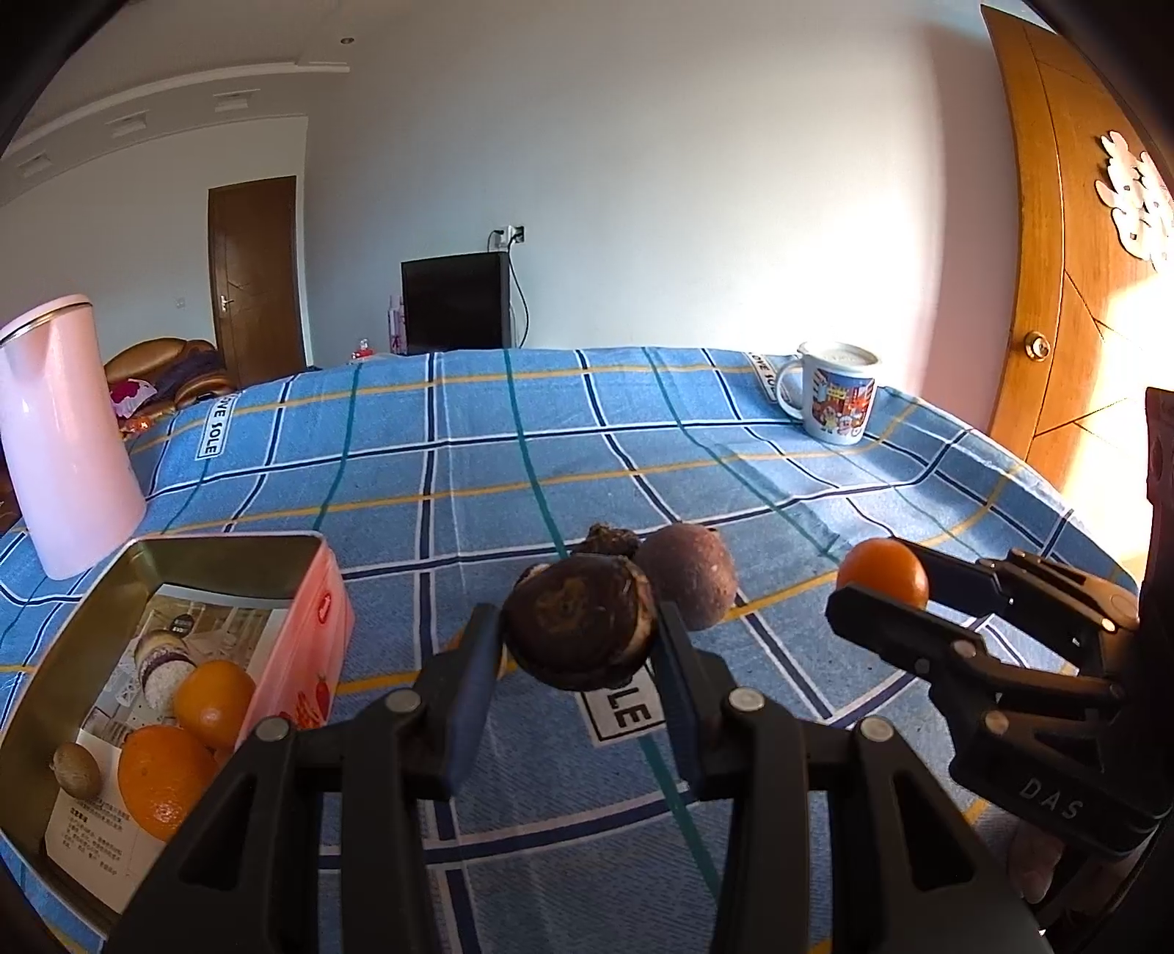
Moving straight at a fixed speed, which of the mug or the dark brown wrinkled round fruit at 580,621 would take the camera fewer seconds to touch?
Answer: The dark brown wrinkled round fruit.
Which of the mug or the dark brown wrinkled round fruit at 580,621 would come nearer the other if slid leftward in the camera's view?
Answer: The mug.
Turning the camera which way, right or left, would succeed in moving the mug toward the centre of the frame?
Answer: Right.
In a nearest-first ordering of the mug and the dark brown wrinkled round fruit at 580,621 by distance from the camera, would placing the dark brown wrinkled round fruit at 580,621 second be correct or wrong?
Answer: Wrong.
